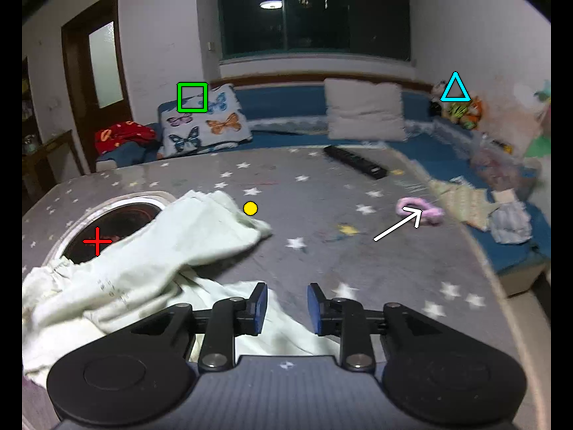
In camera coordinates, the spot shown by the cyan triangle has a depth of 55.0 inches.
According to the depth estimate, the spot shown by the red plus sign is 13.7 inches from the camera.
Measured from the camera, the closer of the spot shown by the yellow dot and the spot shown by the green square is the spot shown by the yellow dot.
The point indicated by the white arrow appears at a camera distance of 13.0 inches.
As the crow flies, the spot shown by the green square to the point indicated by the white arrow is 71.6 inches.
